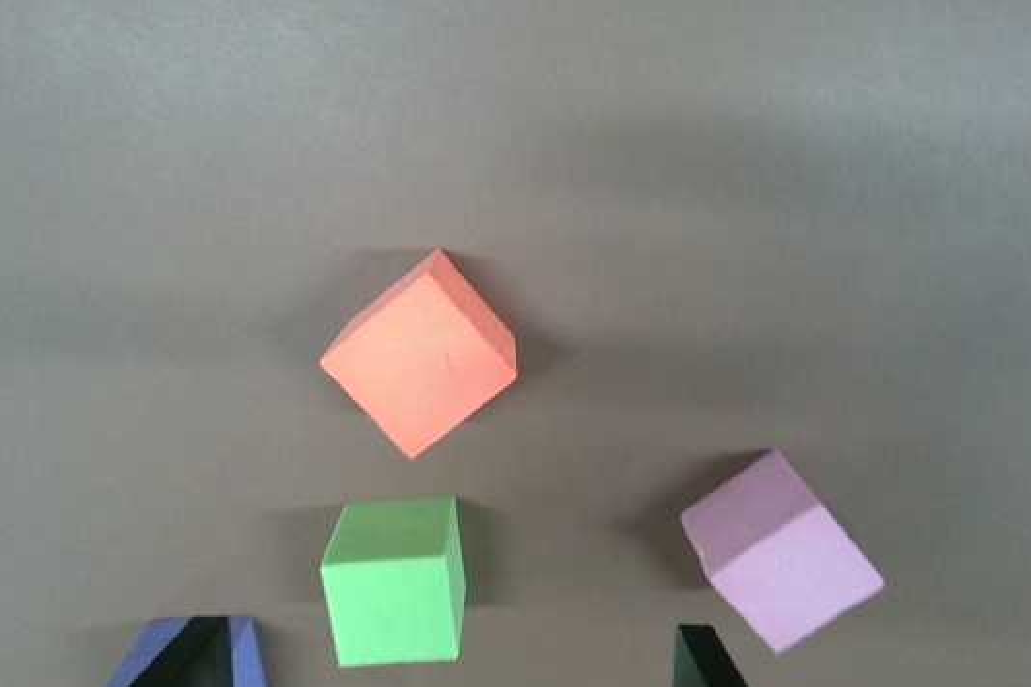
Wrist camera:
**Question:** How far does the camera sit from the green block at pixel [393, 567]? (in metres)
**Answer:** 0.357 metres

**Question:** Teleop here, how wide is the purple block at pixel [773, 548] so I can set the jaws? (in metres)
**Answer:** 0.082 metres

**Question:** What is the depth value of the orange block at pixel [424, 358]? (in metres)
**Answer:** 0.320 metres

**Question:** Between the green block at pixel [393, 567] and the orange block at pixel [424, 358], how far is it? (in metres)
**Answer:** 0.107 metres

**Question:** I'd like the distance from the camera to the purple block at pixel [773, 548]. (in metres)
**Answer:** 0.351 metres

